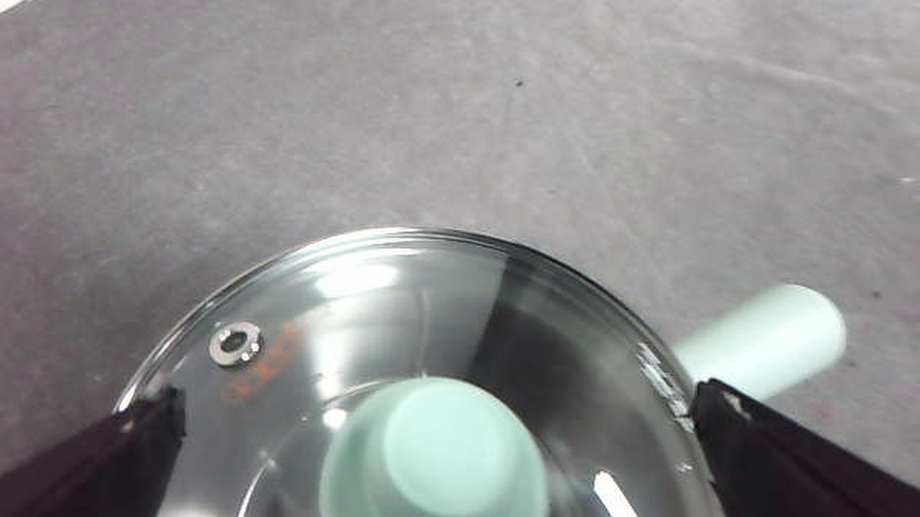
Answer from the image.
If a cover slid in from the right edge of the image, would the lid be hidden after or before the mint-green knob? after
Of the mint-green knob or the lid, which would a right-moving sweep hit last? the mint-green knob
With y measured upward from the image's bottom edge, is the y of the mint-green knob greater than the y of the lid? no
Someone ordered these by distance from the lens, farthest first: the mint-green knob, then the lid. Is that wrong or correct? wrong
